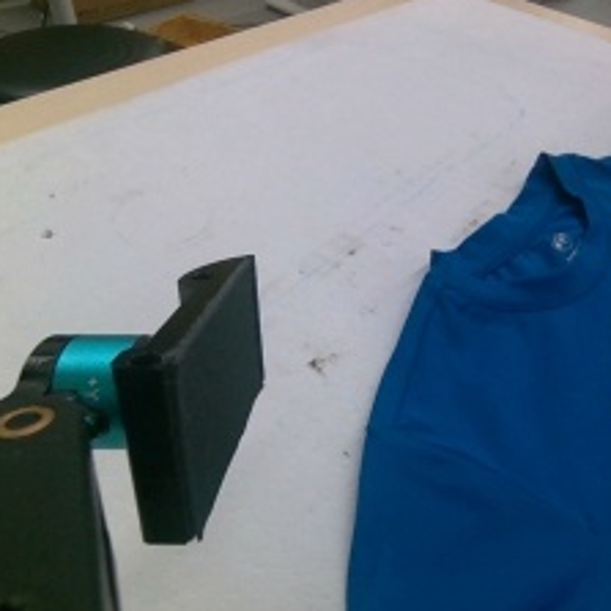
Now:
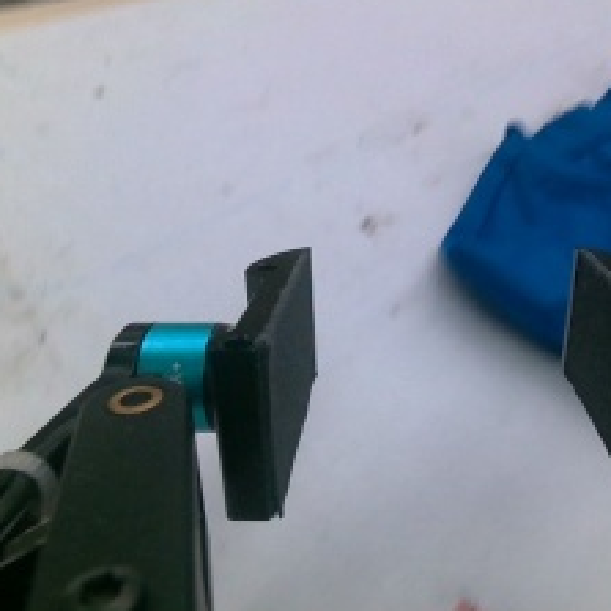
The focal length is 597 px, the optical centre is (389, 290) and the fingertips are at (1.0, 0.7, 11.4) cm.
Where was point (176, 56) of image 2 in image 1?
[118, 183]
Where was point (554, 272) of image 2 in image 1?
[486, 403]
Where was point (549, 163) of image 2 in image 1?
[470, 282]
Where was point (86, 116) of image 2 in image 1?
[38, 264]
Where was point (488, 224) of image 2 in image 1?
[421, 353]
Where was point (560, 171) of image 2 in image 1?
[480, 290]
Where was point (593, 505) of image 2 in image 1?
out of view
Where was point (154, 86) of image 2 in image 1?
[101, 222]
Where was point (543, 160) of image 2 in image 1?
[465, 279]
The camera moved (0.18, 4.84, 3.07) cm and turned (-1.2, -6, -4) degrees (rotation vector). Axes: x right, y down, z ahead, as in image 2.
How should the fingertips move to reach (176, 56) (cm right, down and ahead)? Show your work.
Match in image 1: (118, 183)
Lens distortion: small
With the camera's turn undone = (118, 183) rotated by (1.2, 6, 4) degrees = (197, 159)
Disparity in y = 159 - 56 = 103 px
Pixels from centre = 159 - 290 = -131 px
Depth = (focal length * move down - pixels from centre * move ahead) / disparity = (597 * 4.84 - (-131) * 3.07) / 103 = (2889.48 - (-402.17)) / 103 = 3291.65 / 103 = 32.0 cm
Right of the camera: about -11.5 cm
Down from the camera: about -12.6 cm
Offset = (right, down, depth) - fingertips = (-11.5, -12.6, 32.0) - (1.0, 0.7, 11.4) = (-12.5, -13.3, 20.6) cm
Between the fingers? no
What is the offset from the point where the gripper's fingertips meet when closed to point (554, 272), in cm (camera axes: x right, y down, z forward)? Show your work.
Match in image 1: (486, 403)
Lens distortion: small
With the camera's turn undone = (486, 403) rotated by (1.2, 6, 4) degrees = (543, 401)
Disparity in y = 401 - 272 = 129 px
Pixels from centre = 401 - 290 = 111 px
Depth = (focal length * move down - pixels from centre * move ahead) / disparity = (597 * 4.84 - 111 * 3.07) / 129 = (2889.48 - 340.77) / 129 = 2548.71 / 129 = 19.8 cm
Right of the camera = (x - centre x) * depth / focal length = (554 - 389) * 19.8 / 597 = 5.5 cm
Down from the camera = (y - centre y) * depth / focal length = (272 - 290) * 19.8 / 597 = -0.6 cm
Offset = (right, down, depth) - fingertips = (5.5, -0.6, 19.8) - (1.0, 0.7, 11.4) = (4.5, -1.3, 8.4) cm
Between the fingers? no
